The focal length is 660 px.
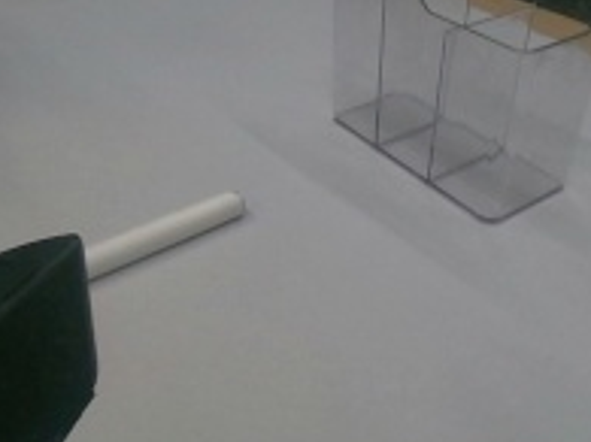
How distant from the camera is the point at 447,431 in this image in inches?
8.33

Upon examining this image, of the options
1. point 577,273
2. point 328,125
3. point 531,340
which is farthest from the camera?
point 328,125

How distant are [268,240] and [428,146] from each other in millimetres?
91

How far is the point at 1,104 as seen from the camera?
39.0 cm

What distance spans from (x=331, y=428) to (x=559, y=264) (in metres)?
0.129

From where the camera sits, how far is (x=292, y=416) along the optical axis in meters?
0.218

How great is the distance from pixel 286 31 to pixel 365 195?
21.9 cm

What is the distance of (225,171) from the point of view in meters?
0.337

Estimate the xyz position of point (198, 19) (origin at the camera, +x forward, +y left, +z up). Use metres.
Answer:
(0.508, 0.074, 0.155)

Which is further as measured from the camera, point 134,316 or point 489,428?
point 134,316

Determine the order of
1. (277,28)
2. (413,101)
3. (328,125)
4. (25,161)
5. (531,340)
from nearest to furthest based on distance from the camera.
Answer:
(531,340) → (413,101) → (25,161) → (328,125) → (277,28)

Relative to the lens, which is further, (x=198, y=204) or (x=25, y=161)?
(x=25, y=161)

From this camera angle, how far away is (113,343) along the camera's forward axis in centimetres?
24.4

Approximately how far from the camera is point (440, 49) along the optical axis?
285 mm

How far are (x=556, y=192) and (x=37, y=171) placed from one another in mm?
257

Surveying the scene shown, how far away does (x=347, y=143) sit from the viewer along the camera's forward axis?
1.183ft

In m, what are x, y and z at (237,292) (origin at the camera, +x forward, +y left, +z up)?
(0.265, 0.023, -0.028)

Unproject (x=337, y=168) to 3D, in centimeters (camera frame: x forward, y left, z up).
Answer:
(34.1, -2.2, 2.8)

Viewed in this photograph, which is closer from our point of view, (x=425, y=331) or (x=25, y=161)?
(x=425, y=331)

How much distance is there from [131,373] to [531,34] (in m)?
0.236

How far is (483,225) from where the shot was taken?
30.0 cm

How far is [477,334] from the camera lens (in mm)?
246

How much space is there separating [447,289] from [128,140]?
0.193 meters
